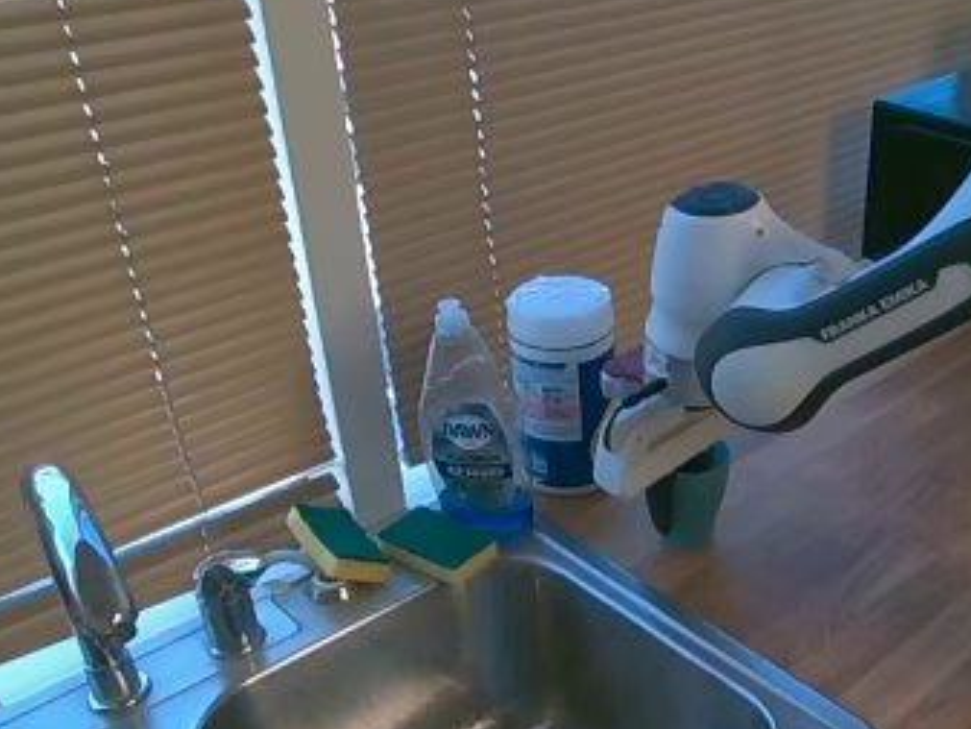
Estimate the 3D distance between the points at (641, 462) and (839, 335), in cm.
25.2
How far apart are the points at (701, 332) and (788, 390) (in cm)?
13.6
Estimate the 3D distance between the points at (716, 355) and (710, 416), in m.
0.202
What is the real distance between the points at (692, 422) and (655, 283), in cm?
14.4
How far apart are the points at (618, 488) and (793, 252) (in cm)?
24.9
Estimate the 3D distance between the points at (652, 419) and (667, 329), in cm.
7.6
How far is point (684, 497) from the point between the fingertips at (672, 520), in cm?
2.5
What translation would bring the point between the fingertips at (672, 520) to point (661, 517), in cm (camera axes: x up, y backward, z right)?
0.6, 3.6, -1.1
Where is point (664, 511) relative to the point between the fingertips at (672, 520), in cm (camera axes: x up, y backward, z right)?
1.2, 4.6, -0.9
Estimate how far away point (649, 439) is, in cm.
98.1
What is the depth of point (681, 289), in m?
0.912
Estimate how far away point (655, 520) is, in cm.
109.3
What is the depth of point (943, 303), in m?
0.764
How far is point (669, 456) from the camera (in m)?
1.015
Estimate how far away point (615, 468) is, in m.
0.974
